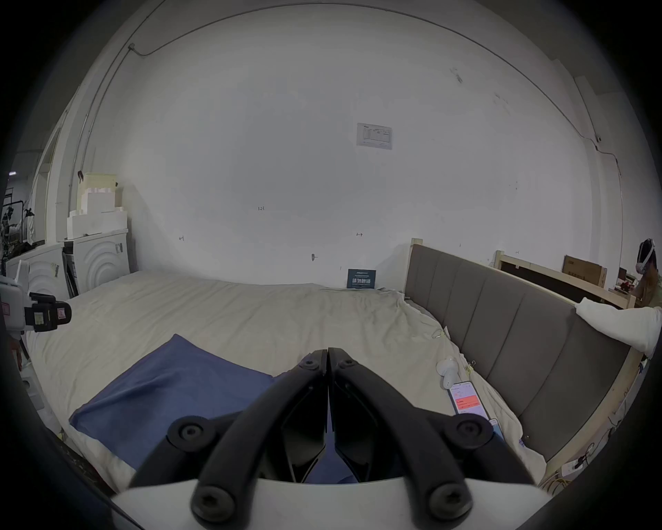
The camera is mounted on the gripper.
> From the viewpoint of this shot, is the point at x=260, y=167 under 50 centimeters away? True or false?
False.
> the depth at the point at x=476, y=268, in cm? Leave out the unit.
52.4
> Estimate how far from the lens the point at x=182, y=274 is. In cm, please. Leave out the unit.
118.3
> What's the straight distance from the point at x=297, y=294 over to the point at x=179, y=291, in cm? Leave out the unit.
68.2
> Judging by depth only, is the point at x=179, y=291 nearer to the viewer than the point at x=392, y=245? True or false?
True.
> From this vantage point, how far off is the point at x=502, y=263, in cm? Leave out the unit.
116.5
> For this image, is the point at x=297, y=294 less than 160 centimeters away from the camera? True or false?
True.
